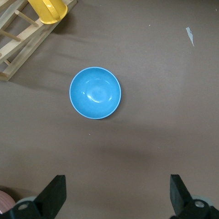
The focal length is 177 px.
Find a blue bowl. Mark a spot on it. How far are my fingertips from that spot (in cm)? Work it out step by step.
Where the fingertips would meet: at (118, 178), depth: about 16.4 cm
Blue bowl: at (95, 92), depth: about 49.8 cm
Ahead = object depth - fingertip depth = 49.8 - 16.4 = 33.4 cm
Right of the fingertips: about -8.7 cm
Down from the fingertips: about -11.6 cm
Straight-line distance = sqrt(ahead^2 + right^2 + down^2) = sqrt(33.4^2 + (-8.7)^2 + (-11.6)^2) = 36.4 cm
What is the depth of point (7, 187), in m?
0.55
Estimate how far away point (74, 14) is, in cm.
49.2
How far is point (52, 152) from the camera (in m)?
0.53
